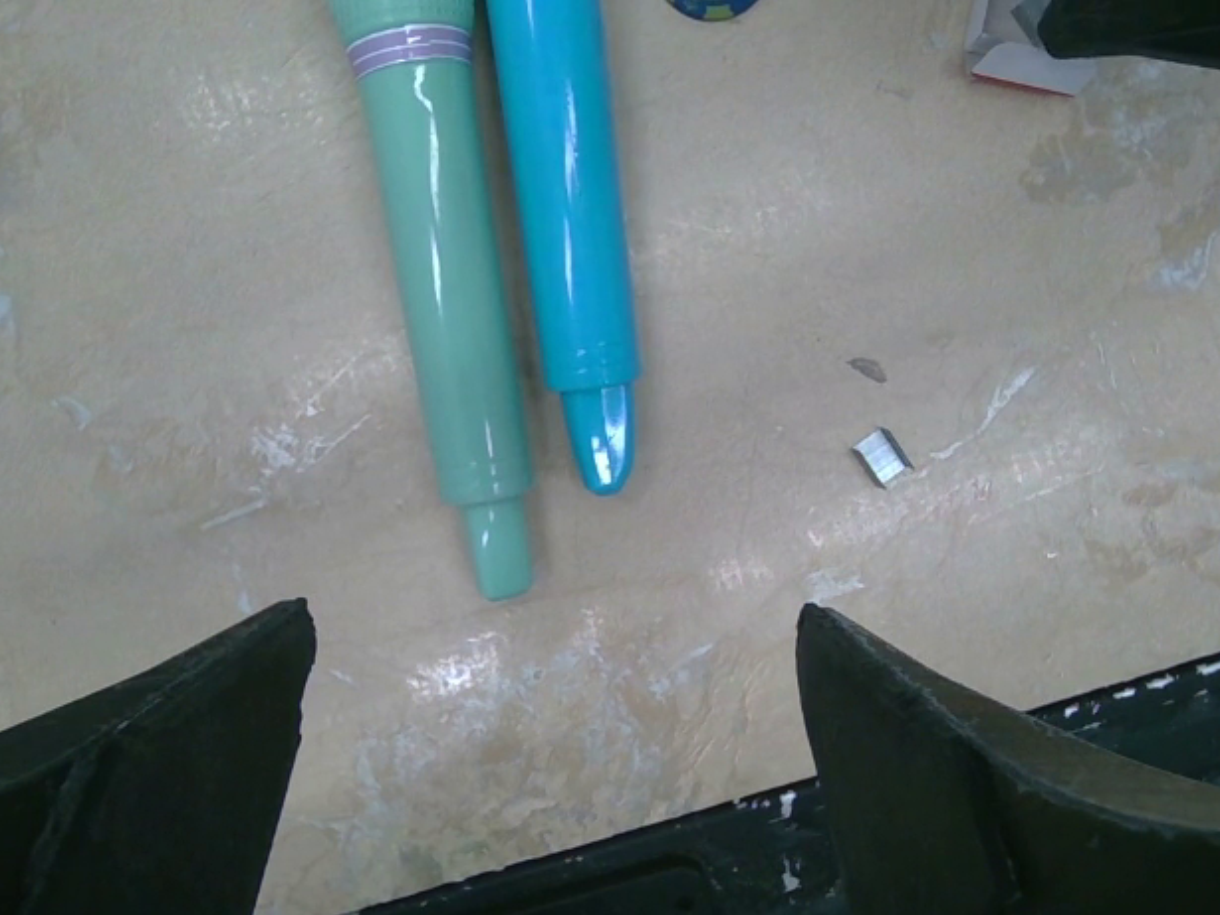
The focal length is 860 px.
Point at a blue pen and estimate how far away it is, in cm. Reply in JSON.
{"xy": [602, 340], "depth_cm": 26.3}
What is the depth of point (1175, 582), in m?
0.308
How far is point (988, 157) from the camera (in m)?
0.283
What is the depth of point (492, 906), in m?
0.324
